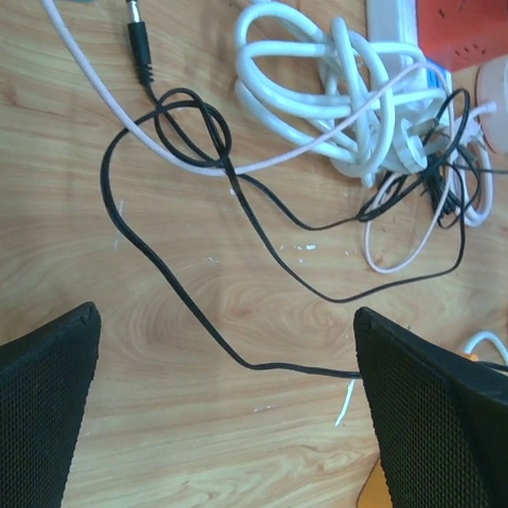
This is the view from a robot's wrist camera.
Which vertical edge of the picture, left or right, is nearest to the black plug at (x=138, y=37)?
left

If you push the black plug sideways from its left side, as seen from the camera, does it move away from the gripper or toward the gripper?
toward the gripper

To shove the orange socket strip toward the middle of the image, which side of it do you press on, right or left?
right

Which of the orange socket strip or the black plug would a ball rolled straight from the camera at constant speed hit first, if aimed at each in turn?
the black plug

Judged from the camera's view, is the sentence 'the orange socket strip is not on the gripper's left' false or true?
true

